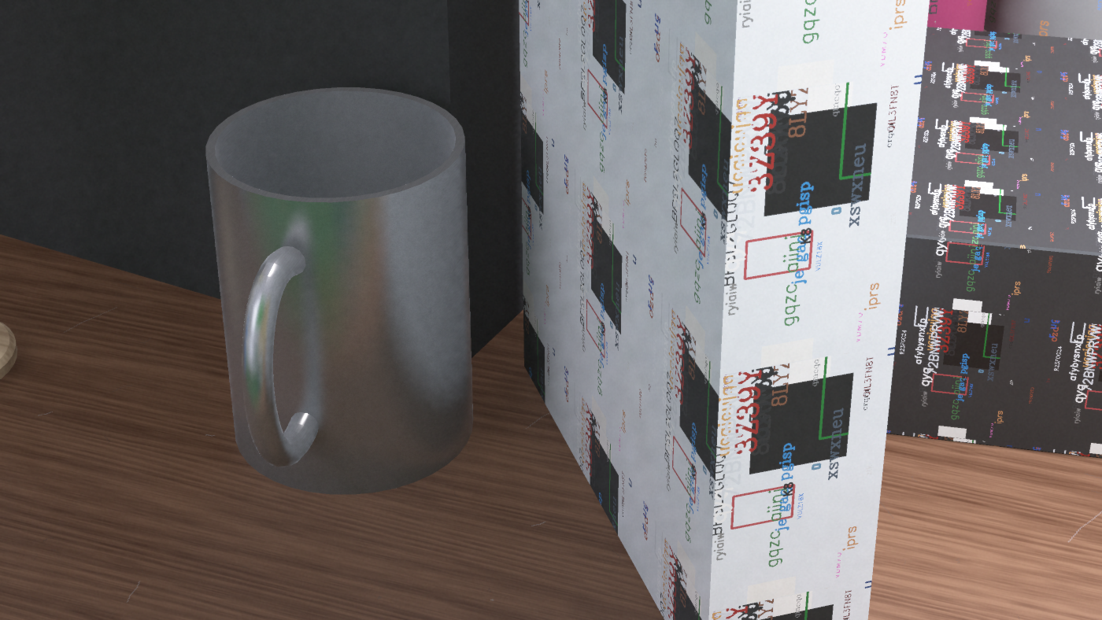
Prompt: How far is the point at 579,292 to the mug at 344,286? Give it in mm.
Response: Around 78mm

Prompt: What's the z-distance of the mug at 344,286 from the camera? Give it in mm.
Response: Around 645mm

Prompt: What's the depth to the point at 1033,30? Give it in mm.
Response: Around 892mm

Prompt: Checking: how far is the point at 643,347 from my camera right now? Give it in mm.
Response: Around 605mm

Prompt: How much distance separates the camera from the point at 190,136? Give it in mm.
Response: Around 766mm

Prompt: How far is the point at 698,143 from the point at 1033,30? Give it in mm.
Response: Around 411mm

